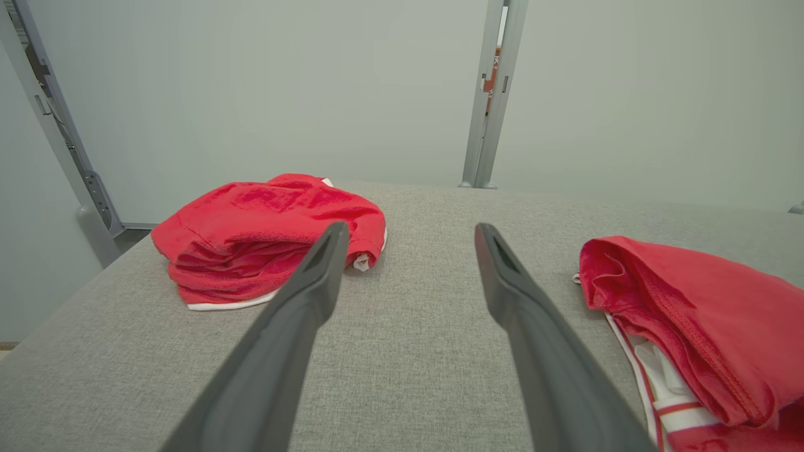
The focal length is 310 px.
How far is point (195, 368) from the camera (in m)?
0.20
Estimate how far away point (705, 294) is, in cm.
21.5
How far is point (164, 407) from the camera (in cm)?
18.3
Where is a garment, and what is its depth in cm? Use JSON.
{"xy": [235, 239], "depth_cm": 23.2}
